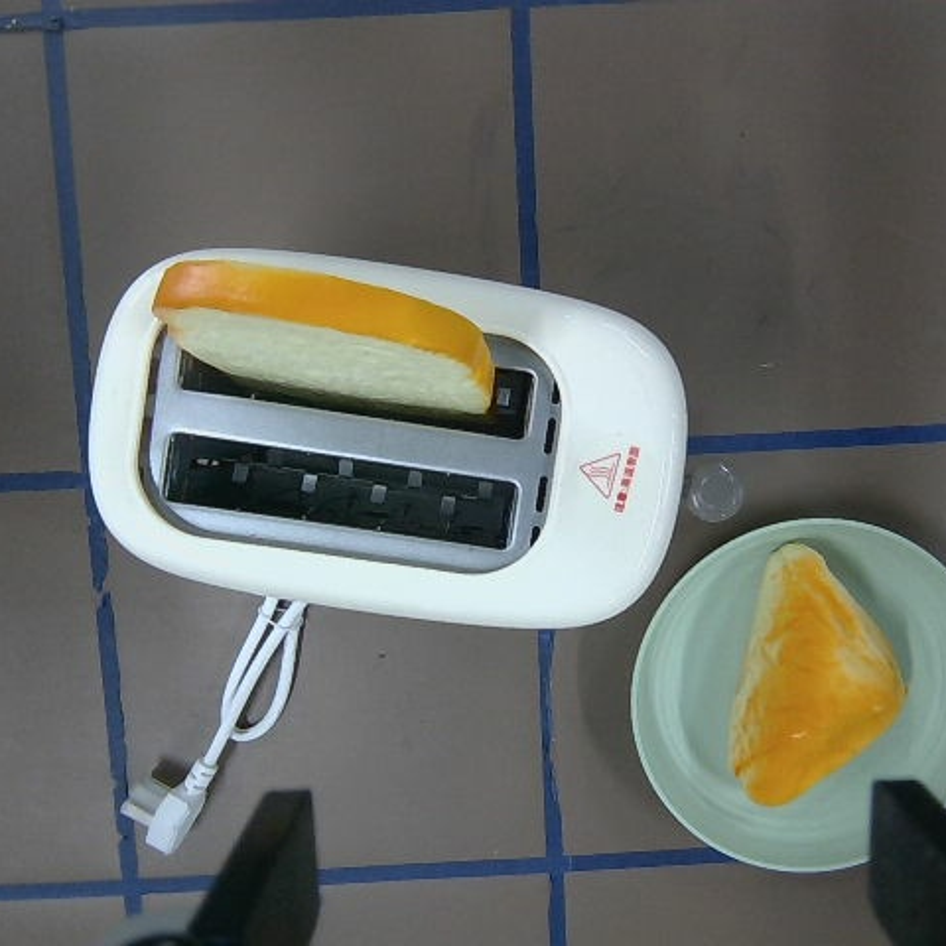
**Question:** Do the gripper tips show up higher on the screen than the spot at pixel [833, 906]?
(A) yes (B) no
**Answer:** A

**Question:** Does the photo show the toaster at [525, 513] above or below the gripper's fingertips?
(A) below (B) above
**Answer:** B

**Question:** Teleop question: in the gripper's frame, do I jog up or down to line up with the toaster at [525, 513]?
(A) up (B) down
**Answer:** A

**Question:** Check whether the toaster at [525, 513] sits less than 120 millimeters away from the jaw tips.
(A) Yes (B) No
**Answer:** B

